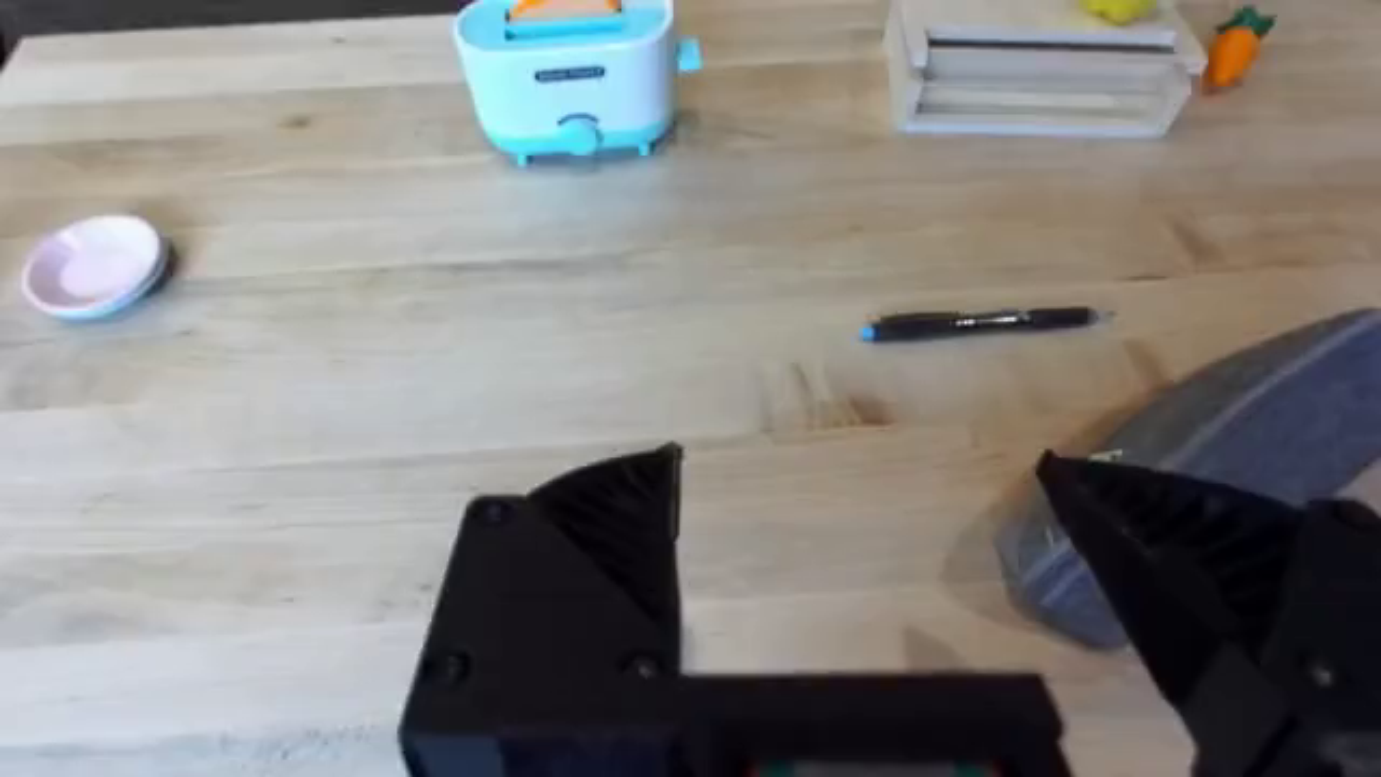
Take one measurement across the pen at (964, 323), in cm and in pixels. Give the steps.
Actual size: about 13.8 cm
Edge pixels: (861, 330), (1098, 315)
Apparent size = sqrt((1098 - 861)^2 + (330 - 315)^2) = 237 px
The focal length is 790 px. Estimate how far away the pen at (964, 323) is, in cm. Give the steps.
Distance = focal length * actual size / apparent size = 790 * 13.8 / 237 = 46.0 cm
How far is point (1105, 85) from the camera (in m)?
0.533
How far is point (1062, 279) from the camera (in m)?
0.475
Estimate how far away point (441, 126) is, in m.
0.564
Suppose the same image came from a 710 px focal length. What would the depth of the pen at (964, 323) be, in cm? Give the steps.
Distance = focal length * actual size / apparent size = 710 * 13.8 / 237 = 41.3 cm
